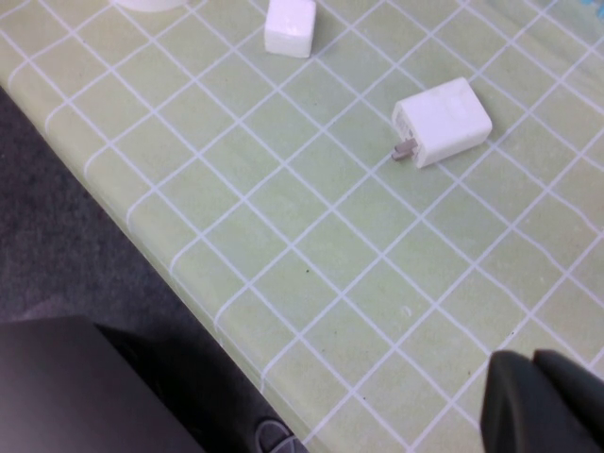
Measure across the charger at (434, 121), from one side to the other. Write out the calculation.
Real span ≈ 4.8 cm
Opposite edges: (423, 92), (448, 156)
Span in the image = √((448 − 423)² + (156 − 92)²) = 69 px
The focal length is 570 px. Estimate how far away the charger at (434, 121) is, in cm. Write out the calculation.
Depth = focal length × real span / span in the image = 570 × 4.8 / 69 = 39.7 cm
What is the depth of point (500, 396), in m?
0.102
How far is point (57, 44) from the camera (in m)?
0.430
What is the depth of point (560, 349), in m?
0.367
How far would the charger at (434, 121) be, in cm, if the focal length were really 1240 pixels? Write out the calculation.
Depth = focal length × real span / span in the image = 1240 × 4.8 / 69 = 86.3 cm
